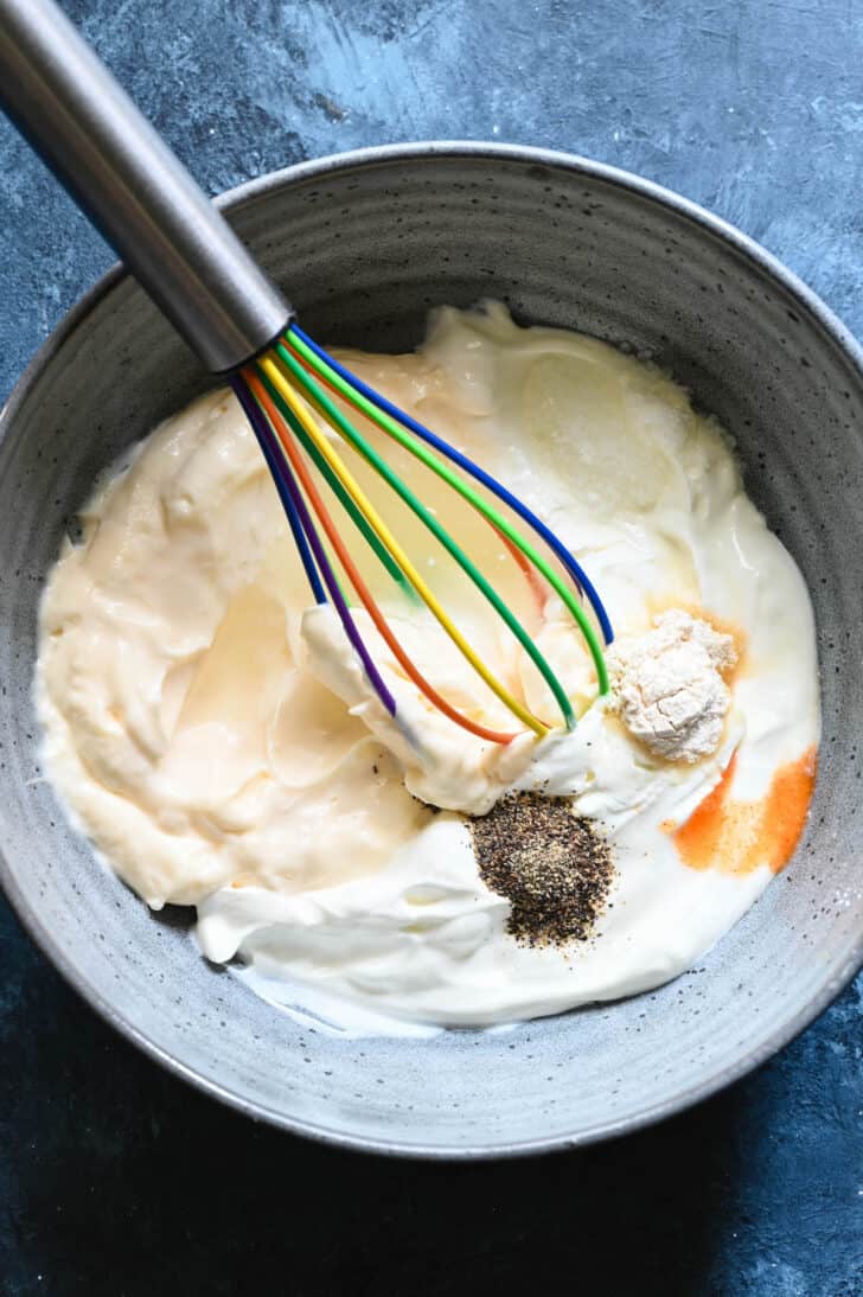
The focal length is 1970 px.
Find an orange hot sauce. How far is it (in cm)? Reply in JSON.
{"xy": [749, 822], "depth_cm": 48.0}
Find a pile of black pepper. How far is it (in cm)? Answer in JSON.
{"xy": [544, 867], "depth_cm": 46.4}
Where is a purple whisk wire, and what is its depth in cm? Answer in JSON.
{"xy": [306, 534], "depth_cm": 43.7}
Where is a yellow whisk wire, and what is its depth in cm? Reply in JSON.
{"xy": [392, 542], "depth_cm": 42.2}
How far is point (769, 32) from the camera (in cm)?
50.3
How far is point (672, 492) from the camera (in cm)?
48.7
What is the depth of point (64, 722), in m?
0.478
